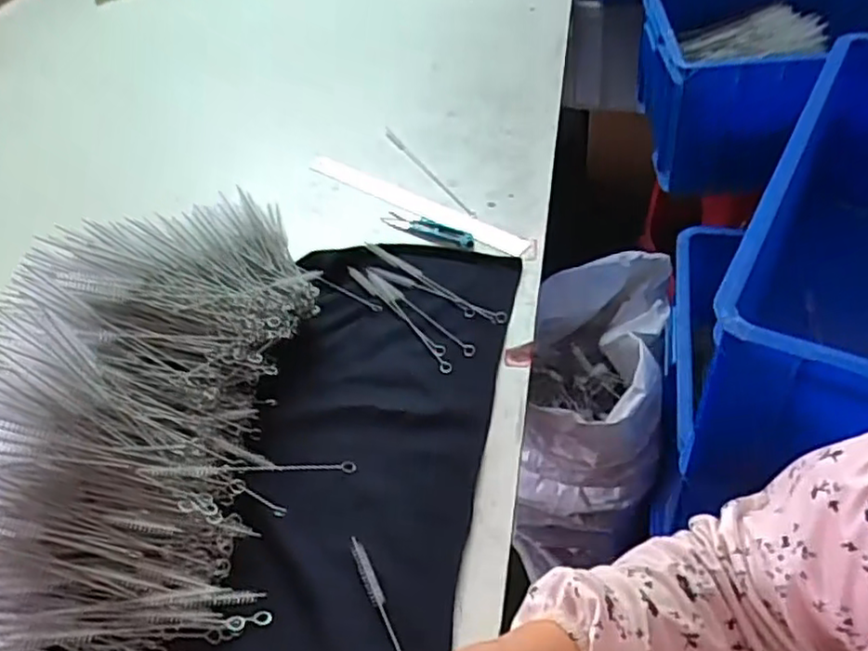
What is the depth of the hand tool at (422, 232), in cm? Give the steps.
Edges: (384, 217), (474, 248)
Physical size across the view ≈ 11.0 cm
Size in pixels = √((474 − 384)² + (248 − 217)²) = 95 px
Focal length ≈ 680 px
Distance from the camera = focal length × physical size / size in pixels = 680 × 11.0 / 95 = 78.7 cm
